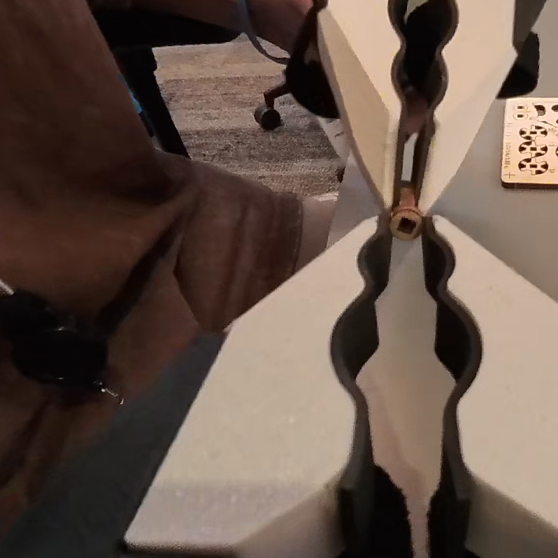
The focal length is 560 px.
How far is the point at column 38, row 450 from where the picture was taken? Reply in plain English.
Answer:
The camera is separated from the point at column 38, row 450 by 25.3 cm.
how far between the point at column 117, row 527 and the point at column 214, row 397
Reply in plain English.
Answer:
distance from the point at column 117, row 527 to the point at column 214, row 397 is roughly 2.1 cm
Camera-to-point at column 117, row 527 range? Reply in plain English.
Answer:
The camera sees the point at column 117, row 527 at a depth of 7.2 cm.
